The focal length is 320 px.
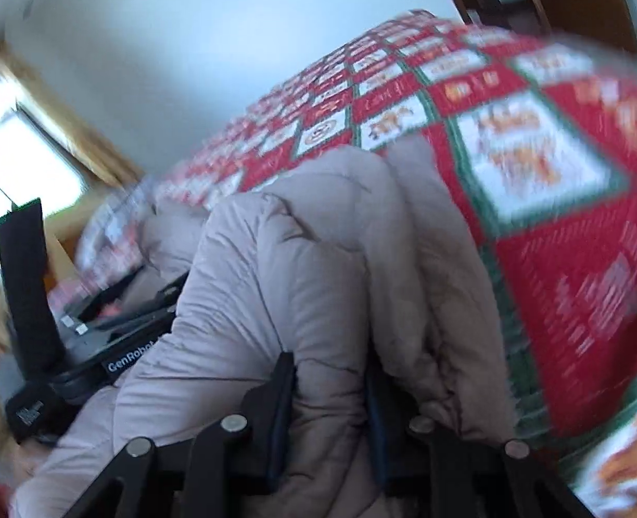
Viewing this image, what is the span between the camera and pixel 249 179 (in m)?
0.438

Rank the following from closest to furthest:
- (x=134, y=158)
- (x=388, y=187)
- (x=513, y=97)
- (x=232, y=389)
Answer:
(x=232, y=389), (x=388, y=187), (x=513, y=97), (x=134, y=158)

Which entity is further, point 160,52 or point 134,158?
point 134,158

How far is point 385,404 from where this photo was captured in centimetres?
8.1

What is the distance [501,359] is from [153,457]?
11.3cm

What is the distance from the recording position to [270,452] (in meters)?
0.066

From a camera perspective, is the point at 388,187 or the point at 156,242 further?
the point at 156,242

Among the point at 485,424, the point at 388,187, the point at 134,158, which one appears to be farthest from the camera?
the point at 134,158

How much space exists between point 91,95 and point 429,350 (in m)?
2.794

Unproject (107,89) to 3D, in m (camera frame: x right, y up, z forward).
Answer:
(-1.584, 1.308, 1.771)

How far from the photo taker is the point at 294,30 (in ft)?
5.342

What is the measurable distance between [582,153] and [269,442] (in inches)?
8.15

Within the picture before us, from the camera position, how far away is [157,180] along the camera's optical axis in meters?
1.587

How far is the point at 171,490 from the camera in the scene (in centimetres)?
6.0

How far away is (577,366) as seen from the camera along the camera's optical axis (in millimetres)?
83

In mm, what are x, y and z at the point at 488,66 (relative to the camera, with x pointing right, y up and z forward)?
(176, 209, 260)

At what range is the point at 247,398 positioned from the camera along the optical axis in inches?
3.37

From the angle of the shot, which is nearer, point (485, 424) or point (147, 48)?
point (485, 424)

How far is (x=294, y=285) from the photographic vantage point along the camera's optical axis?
4.38 inches

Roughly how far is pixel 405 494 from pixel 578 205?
148 millimetres

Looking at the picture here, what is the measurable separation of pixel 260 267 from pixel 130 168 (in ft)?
7.075

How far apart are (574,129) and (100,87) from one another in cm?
272.2

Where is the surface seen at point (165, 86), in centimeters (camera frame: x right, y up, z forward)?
(-107.5, 123.3, 183.5)
